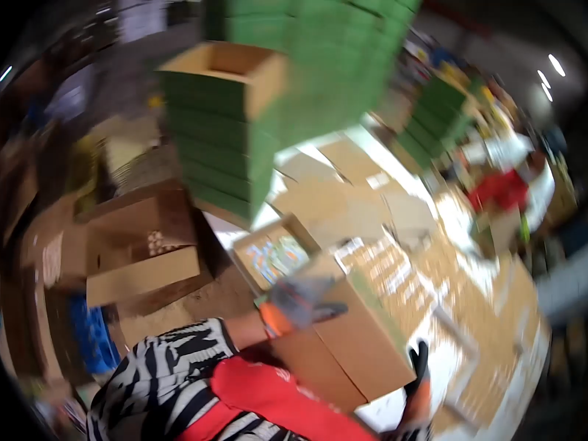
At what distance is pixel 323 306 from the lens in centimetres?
32.7

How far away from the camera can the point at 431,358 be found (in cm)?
63.0

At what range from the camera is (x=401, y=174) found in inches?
42.58

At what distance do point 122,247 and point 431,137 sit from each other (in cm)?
185.2

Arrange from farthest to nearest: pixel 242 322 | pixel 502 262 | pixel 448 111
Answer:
pixel 502 262
pixel 448 111
pixel 242 322

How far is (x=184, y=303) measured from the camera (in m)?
1.273

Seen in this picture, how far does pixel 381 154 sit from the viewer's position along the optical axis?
1143mm

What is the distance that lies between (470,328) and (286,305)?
85.0 cm

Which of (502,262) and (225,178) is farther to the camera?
(502,262)

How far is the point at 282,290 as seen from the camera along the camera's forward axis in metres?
0.334

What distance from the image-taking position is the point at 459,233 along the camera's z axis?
0.965 metres

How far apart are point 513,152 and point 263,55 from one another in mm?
1392

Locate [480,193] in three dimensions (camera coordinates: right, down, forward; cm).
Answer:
(108.3, -15.1, 97.4)

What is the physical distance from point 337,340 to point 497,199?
1242mm

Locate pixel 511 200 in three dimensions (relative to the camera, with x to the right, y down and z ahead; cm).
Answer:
(122.4, -10.1, 82.1)

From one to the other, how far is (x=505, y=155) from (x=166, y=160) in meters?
1.776

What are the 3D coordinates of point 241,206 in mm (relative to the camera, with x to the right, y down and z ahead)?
(-159, -42, 674)

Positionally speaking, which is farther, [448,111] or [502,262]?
[502,262]

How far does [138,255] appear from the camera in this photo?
1059 mm

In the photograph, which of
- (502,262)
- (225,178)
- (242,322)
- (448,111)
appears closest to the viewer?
(242,322)

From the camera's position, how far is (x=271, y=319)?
1.057 ft

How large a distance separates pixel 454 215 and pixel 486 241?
27.0cm
